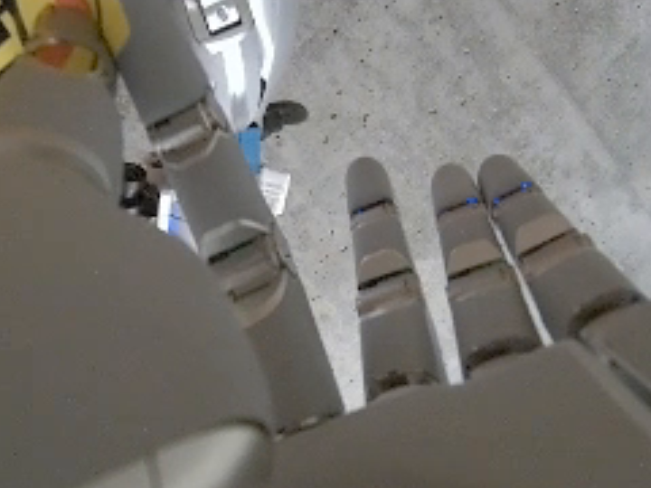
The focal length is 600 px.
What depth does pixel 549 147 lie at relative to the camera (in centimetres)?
84.7

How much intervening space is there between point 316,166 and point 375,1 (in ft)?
0.663

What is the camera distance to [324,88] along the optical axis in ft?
2.506

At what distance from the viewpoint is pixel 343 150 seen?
2.597 feet

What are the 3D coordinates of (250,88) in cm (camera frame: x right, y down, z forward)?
(-3.3, -6.3, 26.5)

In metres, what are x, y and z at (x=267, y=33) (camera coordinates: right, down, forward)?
(-0.026, -0.086, 0.268)

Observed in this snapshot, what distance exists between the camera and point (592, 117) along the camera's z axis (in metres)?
0.849

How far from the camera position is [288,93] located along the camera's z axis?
758mm

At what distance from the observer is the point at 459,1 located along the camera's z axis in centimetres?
76.6

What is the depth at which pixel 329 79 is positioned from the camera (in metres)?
0.762

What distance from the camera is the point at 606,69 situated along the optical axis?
0.832 m

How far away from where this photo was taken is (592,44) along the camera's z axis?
81.8 cm

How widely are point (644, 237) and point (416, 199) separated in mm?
375

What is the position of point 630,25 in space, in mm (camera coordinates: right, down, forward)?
(415, -273, 823)
